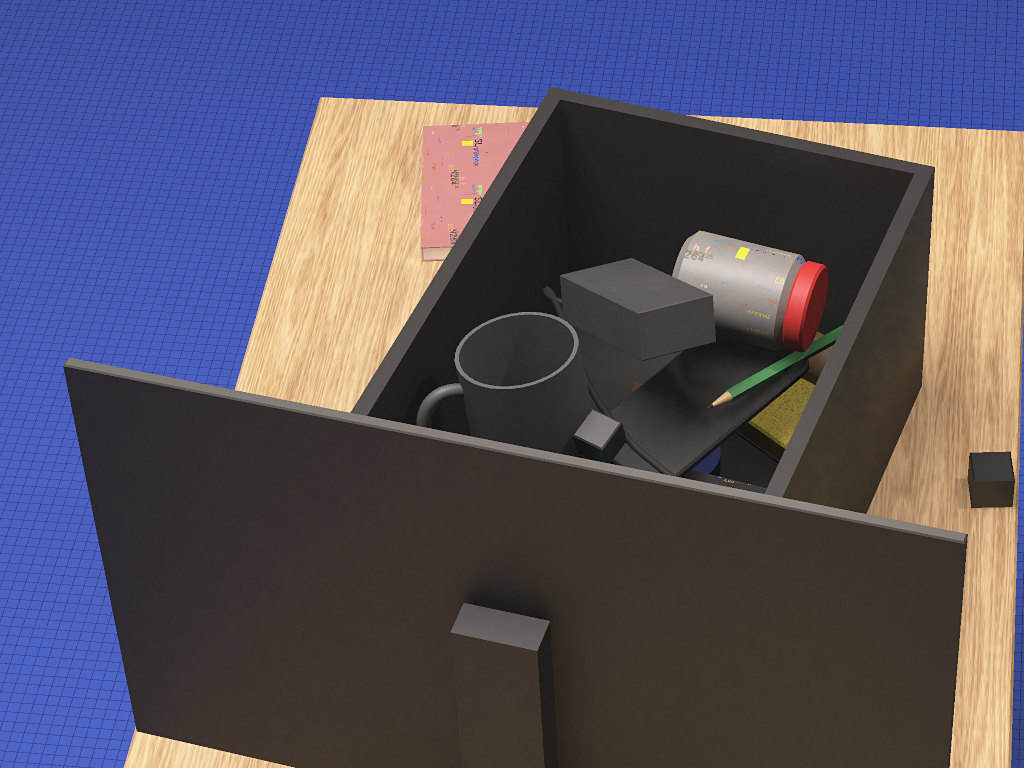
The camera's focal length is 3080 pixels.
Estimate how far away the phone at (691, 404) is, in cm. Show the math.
Actual size ≈ 12.0 cm
Edge pixels: (641, 447), (762, 347)
Size in pixels = √((762 − 641)² + (447 − 347)²) = 157 px
Distance = focal length × actual size ÷ size in pixels = 3080 × 12.0 ÷ 157 = 235.4 cm
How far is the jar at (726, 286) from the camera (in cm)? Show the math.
Actual size ≈ 11.2 cm
Edge pixels: (673, 273), (822, 311)
Size in pixels = √((822 − 673)² + (311 − 273)²) = 154 px
Distance = focal length × actual size ÷ size in pixels = 3080 × 11.2 ÷ 154 = 224.0 cm
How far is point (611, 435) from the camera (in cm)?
211.3
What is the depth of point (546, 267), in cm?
238.5
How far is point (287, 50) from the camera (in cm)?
418.1
